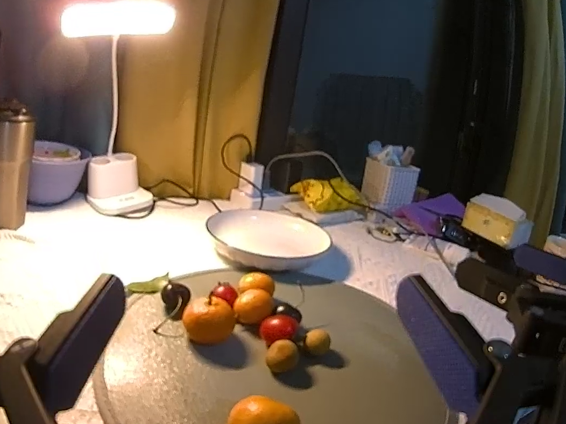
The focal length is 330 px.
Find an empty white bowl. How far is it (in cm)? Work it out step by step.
Pixel: (269, 239)
Edge pixels: (208, 233), (329, 248)
Span in pixels = √((329 − 208)² + (248 − 233)²) = 122 px
Real span ≈ 16.9 cm
Distance from the camera = focal length × real span / span in pixels = 330 × 16.9 / 122 = 45.7 cm
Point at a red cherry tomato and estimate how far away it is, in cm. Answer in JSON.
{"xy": [278, 327], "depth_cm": 25.6}
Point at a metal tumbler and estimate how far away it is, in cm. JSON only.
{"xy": [4, 164], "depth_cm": 31.5}
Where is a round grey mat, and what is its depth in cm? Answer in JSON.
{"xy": [175, 409], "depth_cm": 18.0}
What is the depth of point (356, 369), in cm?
24.0
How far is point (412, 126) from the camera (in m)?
1.002
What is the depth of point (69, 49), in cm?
47.9
